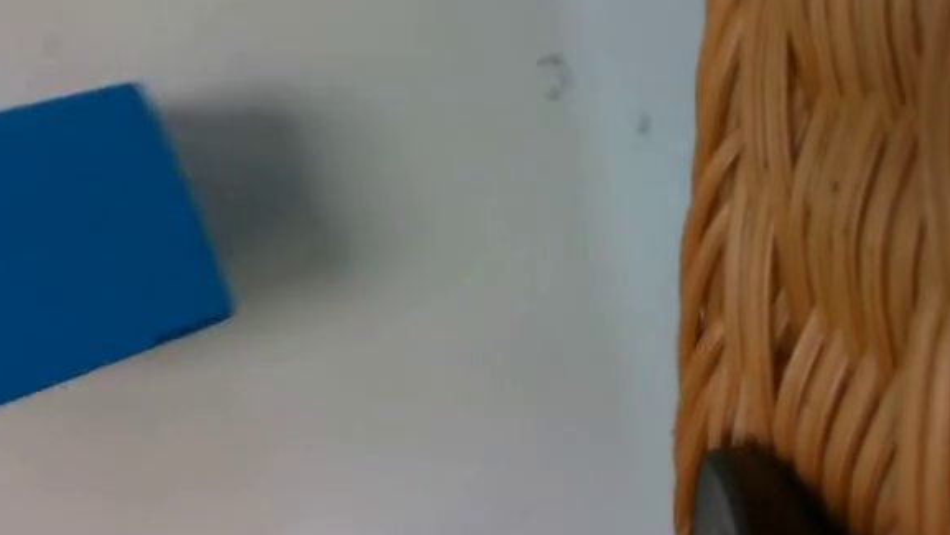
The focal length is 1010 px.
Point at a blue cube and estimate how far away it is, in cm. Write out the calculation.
Location: (61, 241)
Edge pixels: (0, 112), (94, 369)
Size in pixels = sqrt((94 - 0)**2 + (369 - 112)**2) = 274 px
Physical size ~ 5.0 cm
Distance from the camera = focal length * physical size / size in pixels = 1010 * 5.0 / 274 = 18.4 cm
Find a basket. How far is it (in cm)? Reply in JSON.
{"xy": [819, 176], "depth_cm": 8.2}
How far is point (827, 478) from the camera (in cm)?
8.5
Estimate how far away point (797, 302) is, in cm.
8.7
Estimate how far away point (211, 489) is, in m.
0.251
